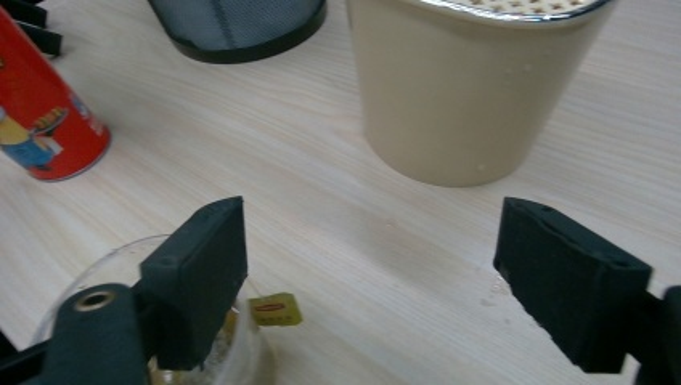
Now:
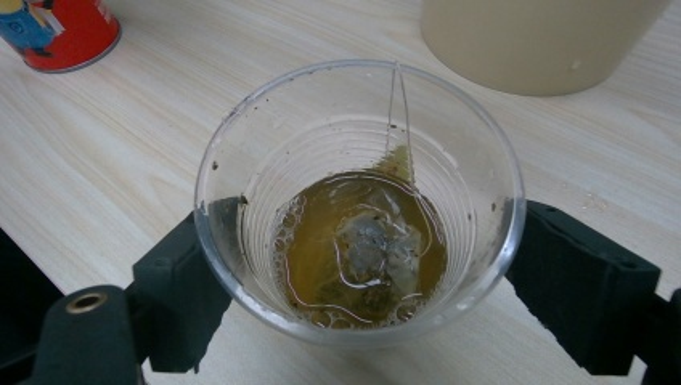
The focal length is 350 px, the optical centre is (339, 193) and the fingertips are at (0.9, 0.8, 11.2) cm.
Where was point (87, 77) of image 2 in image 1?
[81, 184]
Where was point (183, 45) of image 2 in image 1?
[164, 151]
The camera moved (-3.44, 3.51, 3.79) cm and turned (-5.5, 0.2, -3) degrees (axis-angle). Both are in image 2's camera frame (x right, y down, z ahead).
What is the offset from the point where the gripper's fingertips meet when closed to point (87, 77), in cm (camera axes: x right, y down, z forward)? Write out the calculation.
Match in image 1: (81, 184)
Lens distortion: small
Without the rotation = (81, 184) rotated by (5.5, -0.2, 3) degrees = (78, 136)
Shift in y = 136 − 77 = 59 px
Pixels from centre = 136 − 193 = -57 px
Depth = (focal length × move down − pixels from centre × move ahead) ÷ shift = (350 × 3.51 − (-57) × 3.79) ÷ 59 = (1228.5 − (-216.03)) ÷ 59 = 1444.53 ÷ 59 = 24.5 cm
Right of the camera ≈ -17.8 cm
Down from the camera ≈ -8.2 cm
From the fingertips = (right, down, depth) − fingertips = (-17.8, -8.2, 24.5) − (0.9, 0.8, 11.2) = (-18.7, -9.0, 13.3) cm
Would closing now pinch that exact spot? no
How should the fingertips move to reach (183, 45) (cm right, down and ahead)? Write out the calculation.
Match in image 1: (164, 151)
Lens distortion: small
Without the rotation = (164, 151) rotated by (5.5, -0.2, 3) degrees = (163, 107)
Shift in y = 107 − 45 = 62 px
Pixels from centre = 107 − 193 = -86 px
Depth = (focal length × move down − pixels from centre × move ahead) ÷ shift = (350 × 3.51 − (-86) × 3.79) ÷ 62 = (1228.5 − (-325.94)) ÷ 62 = 1554.44 ÷ 62 = 25.1 cm
Right of the camera ≈ -11.3 cm
Down from the camera ≈ -10.8 cm
From the fingertips = (right, down, depth) − fingertips = (-11.3, -10.8, 25.1) − (0.9, 0.8, 11.2) = (-12.2, -11.6, 13.9) cm
Would closing now pinch that exact spot? no
